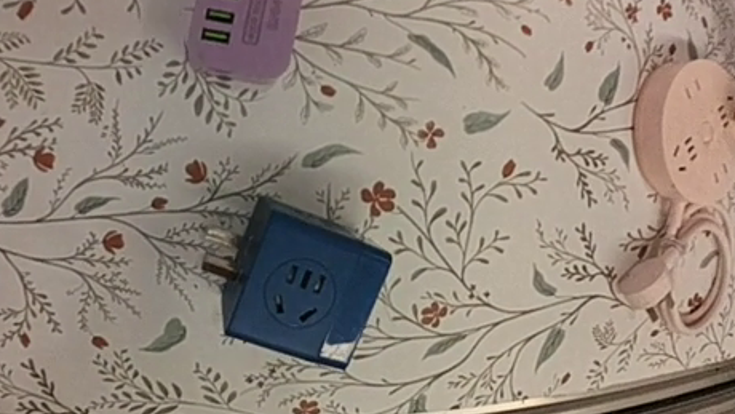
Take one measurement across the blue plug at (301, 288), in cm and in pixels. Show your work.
Actual size ≈ 6.1 cm
Endpoints: (277, 351), (327, 223)
Size in pixels = √((327 - 277)² + (351 - 223)²) = 137 px
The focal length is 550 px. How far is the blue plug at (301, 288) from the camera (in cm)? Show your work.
Depth = focal length × actual size / size in pixels = 550 × 6.1 / 137 = 24.5 cm
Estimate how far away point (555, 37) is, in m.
0.30
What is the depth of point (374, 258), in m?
0.24
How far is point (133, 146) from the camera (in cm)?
26.6
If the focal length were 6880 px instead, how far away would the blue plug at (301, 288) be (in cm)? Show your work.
Depth = focal length × actual size / size in pixels = 6880 × 6.1 / 137 = 306.3 cm
